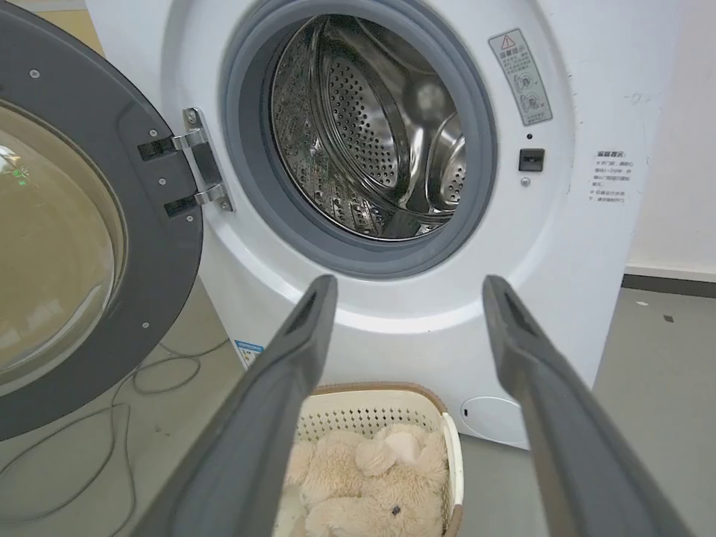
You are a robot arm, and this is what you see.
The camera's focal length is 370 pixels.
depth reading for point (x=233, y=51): 410 mm.
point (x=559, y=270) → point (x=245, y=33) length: 411 mm.
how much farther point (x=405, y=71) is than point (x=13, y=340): 287 mm.
